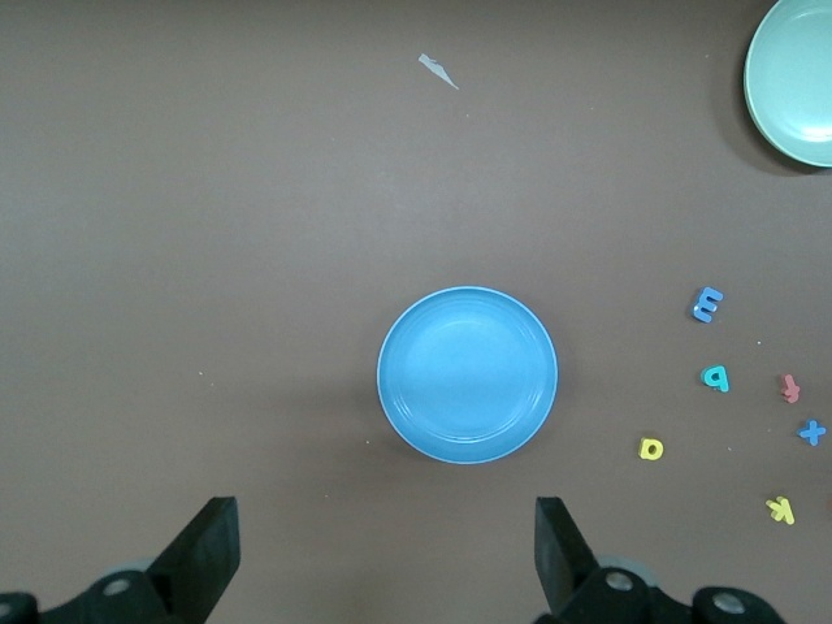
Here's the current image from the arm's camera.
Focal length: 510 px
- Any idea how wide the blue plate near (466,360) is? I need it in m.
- About 0.196 m.
